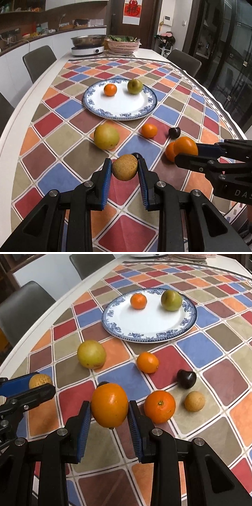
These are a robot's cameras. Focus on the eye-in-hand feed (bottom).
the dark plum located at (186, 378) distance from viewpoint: 6.8 inches
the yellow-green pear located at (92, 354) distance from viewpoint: 8.8 inches
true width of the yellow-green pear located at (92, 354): 1.9 inches
